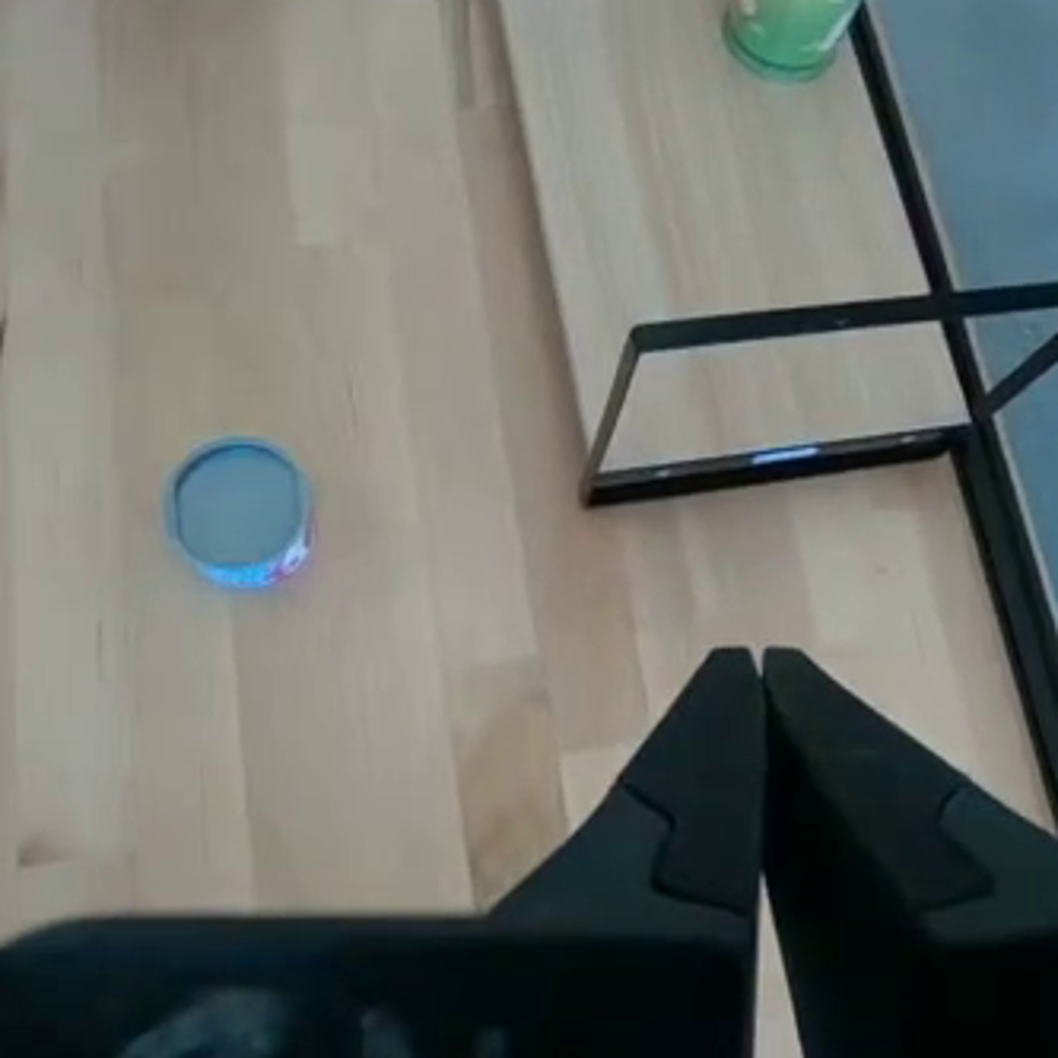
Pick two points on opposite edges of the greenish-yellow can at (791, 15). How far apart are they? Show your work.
Actual size ≈ 6.6 cm
Opposite edges: (729, 15), (853, 15)
Size in pixels = 853 - 729 = 124 px
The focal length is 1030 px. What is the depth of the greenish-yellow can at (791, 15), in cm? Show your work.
Depth = focal length × actual size / size in pixels = 1030 × 6.6 / 124 = 54.8 cm
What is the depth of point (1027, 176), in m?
1.727
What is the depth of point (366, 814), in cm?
46.9
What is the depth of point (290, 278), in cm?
54.3
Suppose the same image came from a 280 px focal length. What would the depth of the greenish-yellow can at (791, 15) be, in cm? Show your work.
Depth = focal length × actual size / size in pixels = 280 × 6.6 / 124 = 14.9 cm
